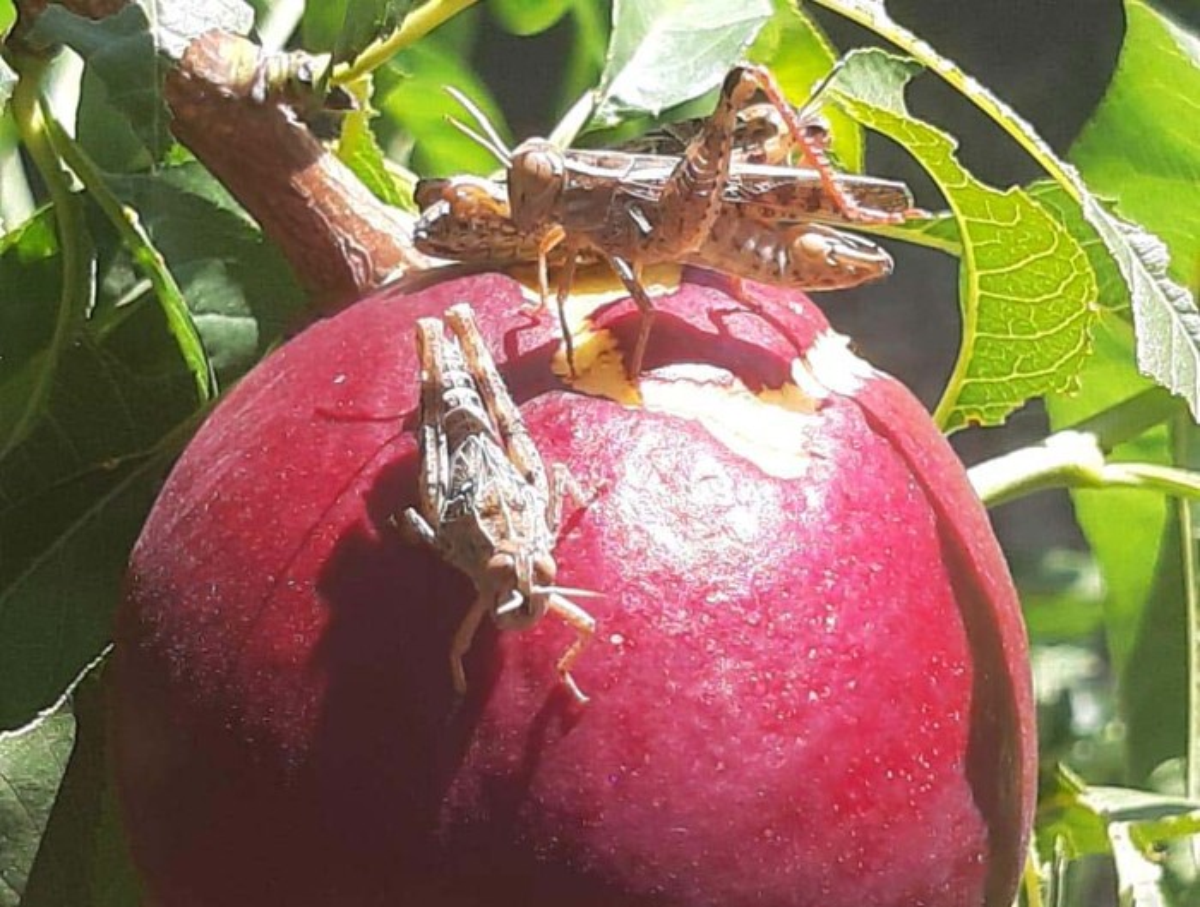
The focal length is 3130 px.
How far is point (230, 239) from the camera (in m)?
0.259
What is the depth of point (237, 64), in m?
0.247
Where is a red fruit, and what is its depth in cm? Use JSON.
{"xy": [691, 674], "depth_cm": 20.6}
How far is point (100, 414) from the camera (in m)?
0.255
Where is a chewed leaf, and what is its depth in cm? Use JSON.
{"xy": [995, 261], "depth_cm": 25.2}
